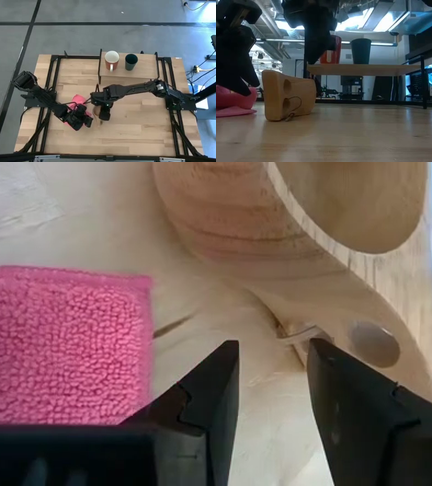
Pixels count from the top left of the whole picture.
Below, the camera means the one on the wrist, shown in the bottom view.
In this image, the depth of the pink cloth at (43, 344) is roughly 0.106 metres.
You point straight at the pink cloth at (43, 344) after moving 0.067 metres to the left and 0.005 metres up.
